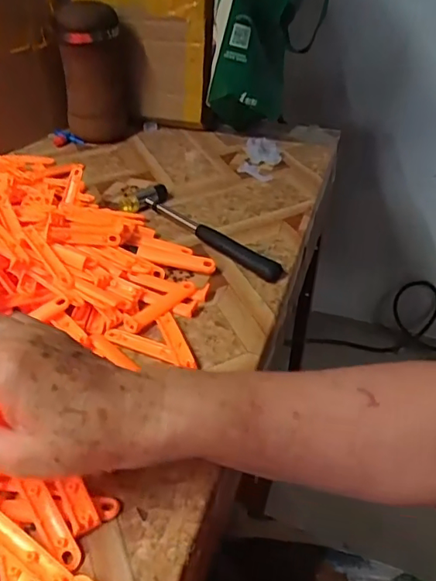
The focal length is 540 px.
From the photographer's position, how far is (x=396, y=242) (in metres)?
1.595

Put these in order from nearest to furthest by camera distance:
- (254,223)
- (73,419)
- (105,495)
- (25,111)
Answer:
(73,419), (105,495), (254,223), (25,111)

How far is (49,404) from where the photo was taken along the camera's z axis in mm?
276

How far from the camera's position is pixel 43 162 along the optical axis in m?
0.760

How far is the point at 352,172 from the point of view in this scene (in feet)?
4.384

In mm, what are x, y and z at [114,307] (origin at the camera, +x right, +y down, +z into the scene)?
(-89, 15, 459)

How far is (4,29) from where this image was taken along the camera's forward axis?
73.6 cm

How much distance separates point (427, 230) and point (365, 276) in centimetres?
21.9

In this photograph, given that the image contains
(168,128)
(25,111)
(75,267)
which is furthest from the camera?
(168,128)

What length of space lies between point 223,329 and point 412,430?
0.621ft

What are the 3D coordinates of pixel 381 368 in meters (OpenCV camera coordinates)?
(0.101, 0.048, 0.341)

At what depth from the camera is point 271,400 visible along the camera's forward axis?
12.33 inches

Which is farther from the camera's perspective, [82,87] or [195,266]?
[82,87]

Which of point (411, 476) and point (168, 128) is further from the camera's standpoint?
point (168, 128)

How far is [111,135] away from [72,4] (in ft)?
0.658

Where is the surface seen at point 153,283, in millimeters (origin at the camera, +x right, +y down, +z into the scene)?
(-60, -6, 504)

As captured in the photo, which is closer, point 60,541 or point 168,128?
point 60,541

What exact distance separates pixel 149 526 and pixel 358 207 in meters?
1.262

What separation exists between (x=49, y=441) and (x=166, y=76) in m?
0.711

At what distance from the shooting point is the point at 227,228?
0.597 metres

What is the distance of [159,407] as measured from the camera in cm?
29.3

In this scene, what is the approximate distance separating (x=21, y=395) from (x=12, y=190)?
0.348 meters

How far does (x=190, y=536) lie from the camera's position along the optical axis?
0.320 metres
